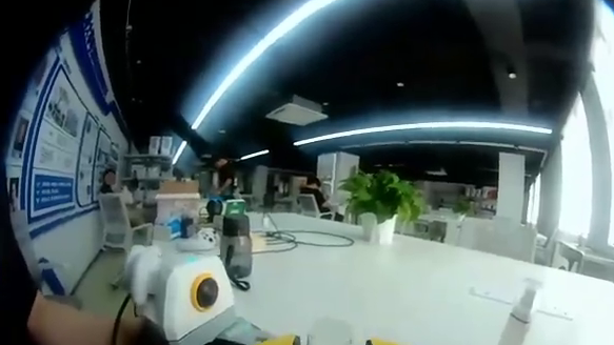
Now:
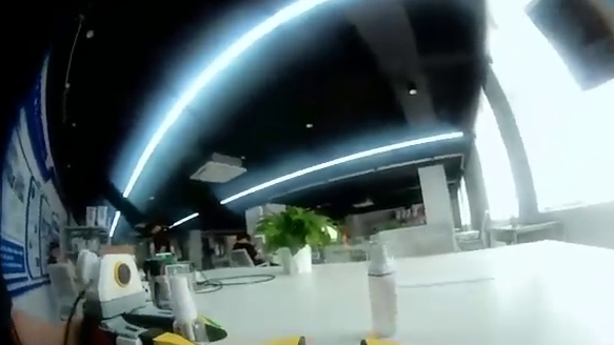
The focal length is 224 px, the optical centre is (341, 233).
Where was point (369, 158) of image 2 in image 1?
[454, 129]
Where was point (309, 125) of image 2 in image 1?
[400, 84]
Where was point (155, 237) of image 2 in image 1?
[220, 170]
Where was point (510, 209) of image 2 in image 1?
[580, 227]
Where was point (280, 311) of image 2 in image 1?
[379, 305]
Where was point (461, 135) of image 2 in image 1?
[549, 132]
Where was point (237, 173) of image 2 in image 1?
[316, 118]
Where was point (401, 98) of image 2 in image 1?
[498, 79]
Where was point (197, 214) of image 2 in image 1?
[267, 151]
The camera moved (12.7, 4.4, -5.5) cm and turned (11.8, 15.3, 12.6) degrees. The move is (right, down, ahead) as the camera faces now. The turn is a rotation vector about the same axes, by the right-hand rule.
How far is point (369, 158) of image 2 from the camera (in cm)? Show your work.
Match in image 1: (454, 129)
Lens distortion: too large to triangulate
Estimated depth ≈ 412.6 cm
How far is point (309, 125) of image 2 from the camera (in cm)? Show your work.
Match in image 1: (400, 84)
Lens distortion: too large to triangulate
Estimated depth ≈ 295.6 cm
